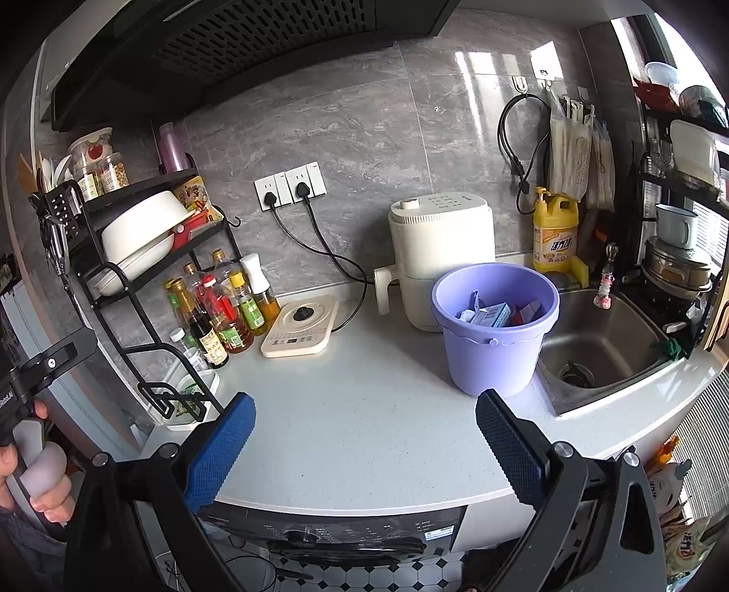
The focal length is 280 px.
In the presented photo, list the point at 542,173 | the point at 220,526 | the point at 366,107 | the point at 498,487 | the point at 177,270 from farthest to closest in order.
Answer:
the point at 177,270 → the point at 542,173 → the point at 366,107 → the point at 220,526 → the point at 498,487

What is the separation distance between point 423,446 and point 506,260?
579 millimetres

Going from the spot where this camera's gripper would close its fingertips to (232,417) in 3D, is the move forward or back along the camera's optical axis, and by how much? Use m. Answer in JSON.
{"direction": "back", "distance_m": 0.042}

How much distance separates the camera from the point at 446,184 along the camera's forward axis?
0.626 meters

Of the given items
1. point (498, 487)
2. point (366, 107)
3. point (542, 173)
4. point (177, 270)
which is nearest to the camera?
point (498, 487)

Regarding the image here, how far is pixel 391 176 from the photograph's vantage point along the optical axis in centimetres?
62.3

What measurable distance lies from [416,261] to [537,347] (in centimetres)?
26.3

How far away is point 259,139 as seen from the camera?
1.865ft

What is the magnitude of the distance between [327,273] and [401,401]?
0.439 meters

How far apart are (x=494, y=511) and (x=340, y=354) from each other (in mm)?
455

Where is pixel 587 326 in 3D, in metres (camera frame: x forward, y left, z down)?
(0.608, -0.631, 0.041)

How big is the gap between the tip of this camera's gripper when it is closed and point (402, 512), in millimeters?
297

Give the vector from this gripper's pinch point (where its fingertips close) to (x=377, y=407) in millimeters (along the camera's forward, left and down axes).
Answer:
(328, -21, 126)

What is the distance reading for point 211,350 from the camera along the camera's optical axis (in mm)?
625

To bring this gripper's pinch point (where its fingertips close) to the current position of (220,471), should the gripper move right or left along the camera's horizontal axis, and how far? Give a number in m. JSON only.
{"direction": "left", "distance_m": 0.049}

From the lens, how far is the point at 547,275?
2.081 ft

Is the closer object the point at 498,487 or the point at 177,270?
the point at 498,487

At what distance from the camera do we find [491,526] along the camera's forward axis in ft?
1.457

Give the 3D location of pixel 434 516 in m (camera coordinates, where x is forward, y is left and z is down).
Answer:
(0.360, -0.115, 0.335)

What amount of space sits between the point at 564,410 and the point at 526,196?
557 millimetres

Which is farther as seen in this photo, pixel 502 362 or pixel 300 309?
pixel 300 309

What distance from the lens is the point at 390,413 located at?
440 millimetres

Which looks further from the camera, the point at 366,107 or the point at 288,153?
the point at 288,153

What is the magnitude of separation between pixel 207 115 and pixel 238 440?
2.631 feet

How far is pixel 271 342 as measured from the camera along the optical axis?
2.129 feet

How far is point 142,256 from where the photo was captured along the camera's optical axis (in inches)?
14.09

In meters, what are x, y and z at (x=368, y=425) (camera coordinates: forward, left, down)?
(0.430, -0.007, 0.184)
